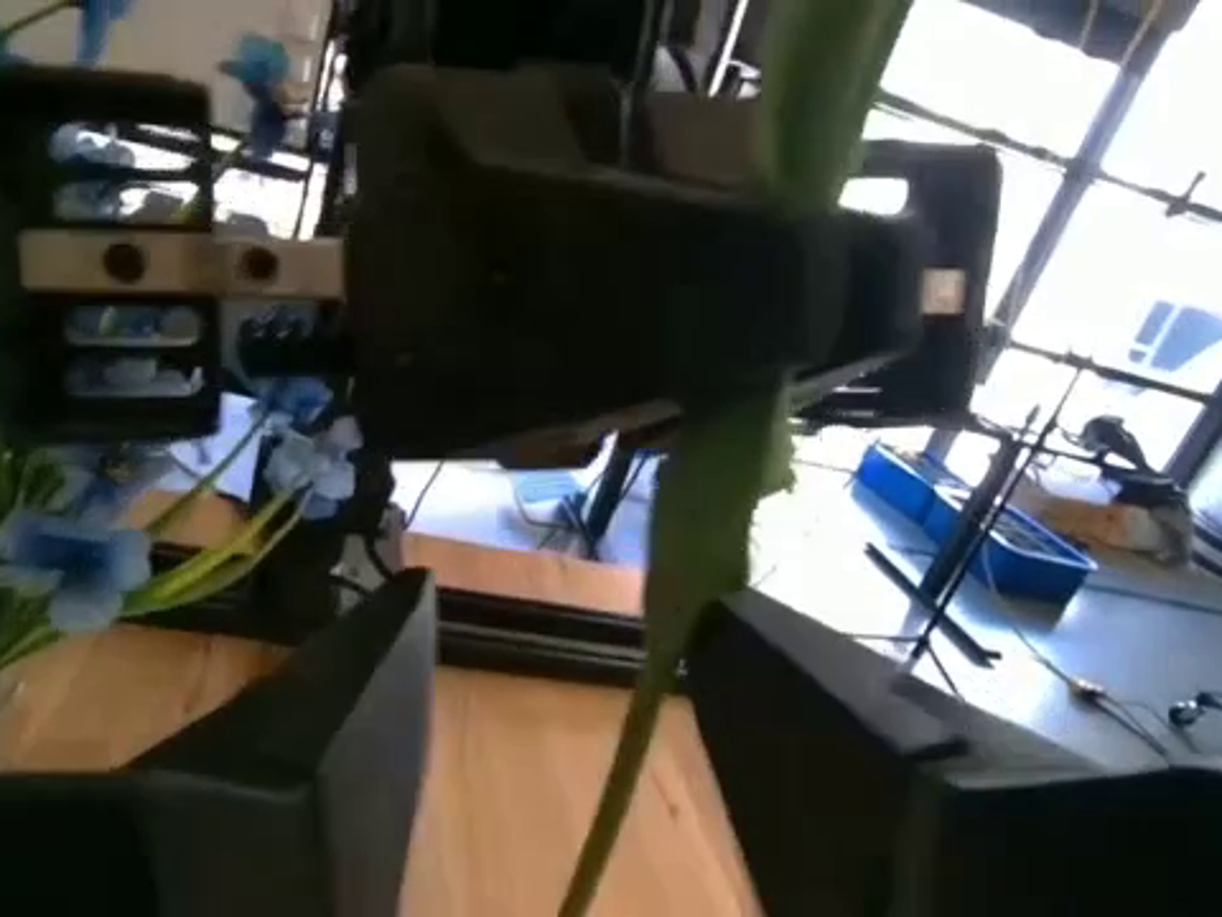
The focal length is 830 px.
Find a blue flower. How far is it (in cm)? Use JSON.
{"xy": [77, 561], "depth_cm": 20.4}
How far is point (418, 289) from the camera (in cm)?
10.6
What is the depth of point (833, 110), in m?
0.081
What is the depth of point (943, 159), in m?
0.156
